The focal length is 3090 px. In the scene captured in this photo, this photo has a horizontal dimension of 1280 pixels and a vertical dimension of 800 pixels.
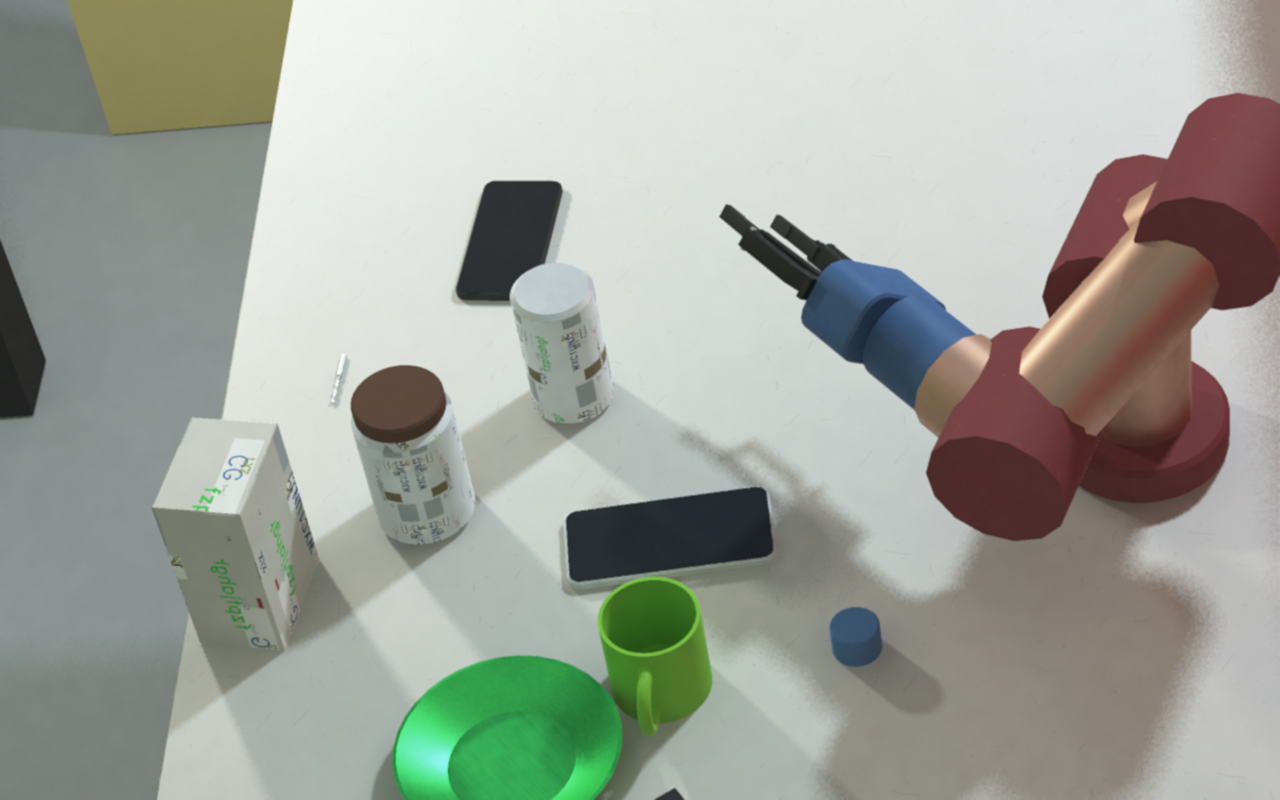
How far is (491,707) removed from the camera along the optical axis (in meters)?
2.26

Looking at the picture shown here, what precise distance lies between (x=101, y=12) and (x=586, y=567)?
190.1 cm

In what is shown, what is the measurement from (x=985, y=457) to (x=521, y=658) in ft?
1.25

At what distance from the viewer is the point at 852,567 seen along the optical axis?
2317mm

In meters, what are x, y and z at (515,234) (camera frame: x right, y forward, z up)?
(-0.106, 2.616, 0.140)

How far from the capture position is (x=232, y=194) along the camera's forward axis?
404.4 cm

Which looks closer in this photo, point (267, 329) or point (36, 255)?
point (267, 329)

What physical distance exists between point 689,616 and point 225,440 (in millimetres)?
367

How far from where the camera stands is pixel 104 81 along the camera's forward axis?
161.11 inches

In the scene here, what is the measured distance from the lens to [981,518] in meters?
2.18

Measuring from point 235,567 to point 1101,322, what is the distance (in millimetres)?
656

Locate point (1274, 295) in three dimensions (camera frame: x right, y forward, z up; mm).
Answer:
(506, 2459, 83)

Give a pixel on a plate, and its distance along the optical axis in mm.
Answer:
[509, 734], 2243 mm

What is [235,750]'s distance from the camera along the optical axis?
2.27m

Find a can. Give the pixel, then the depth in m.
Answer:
(562, 342), 2.392 m

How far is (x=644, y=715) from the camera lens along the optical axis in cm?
217.6

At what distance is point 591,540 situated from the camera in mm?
2360

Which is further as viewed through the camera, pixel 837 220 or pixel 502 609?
pixel 837 220

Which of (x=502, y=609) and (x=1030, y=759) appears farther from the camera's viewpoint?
(x=502, y=609)
